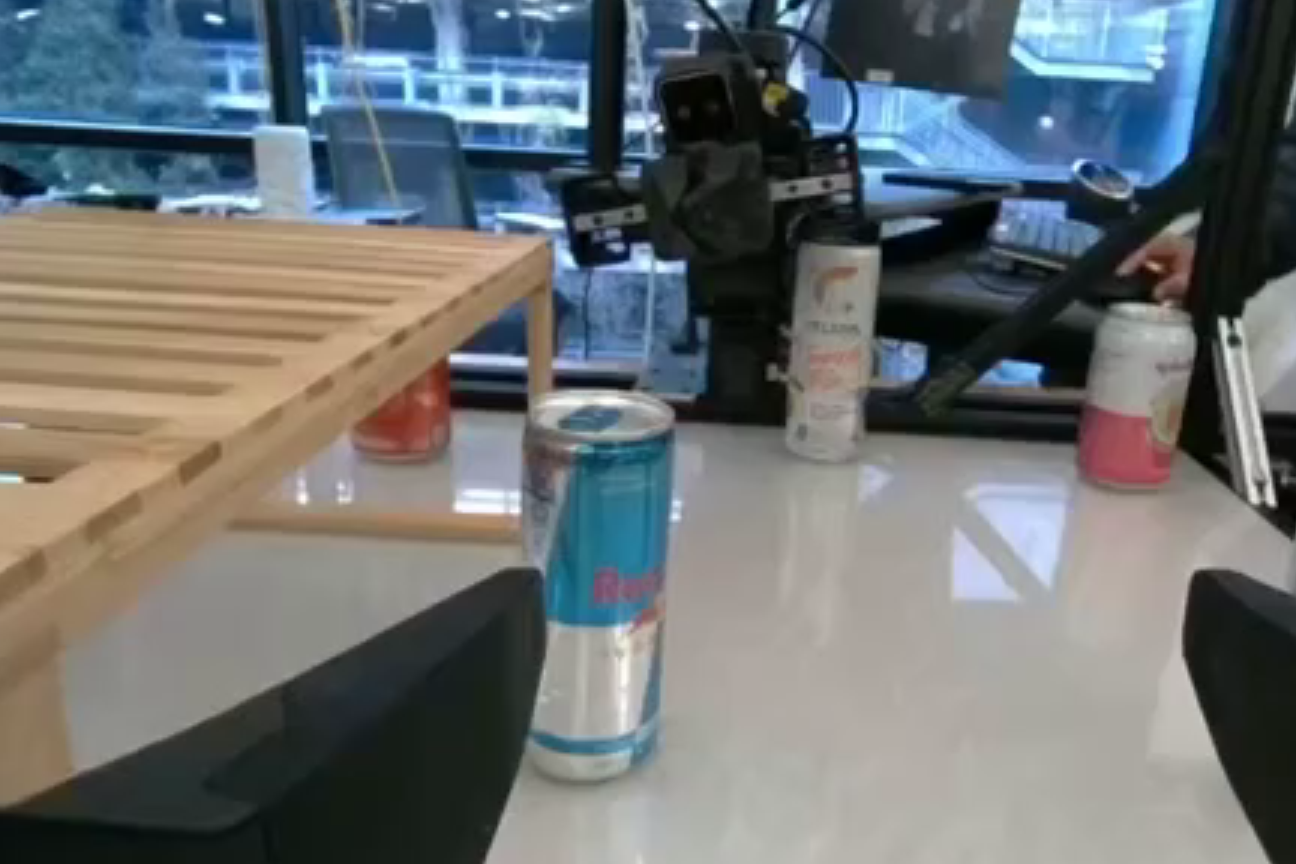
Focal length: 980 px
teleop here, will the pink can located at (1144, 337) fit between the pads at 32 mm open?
no

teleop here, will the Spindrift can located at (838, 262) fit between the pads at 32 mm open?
no

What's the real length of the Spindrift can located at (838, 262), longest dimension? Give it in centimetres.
16

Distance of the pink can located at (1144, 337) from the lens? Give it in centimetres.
65

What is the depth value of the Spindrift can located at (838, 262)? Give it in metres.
0.64

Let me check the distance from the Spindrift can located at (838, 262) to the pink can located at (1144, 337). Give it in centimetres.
21

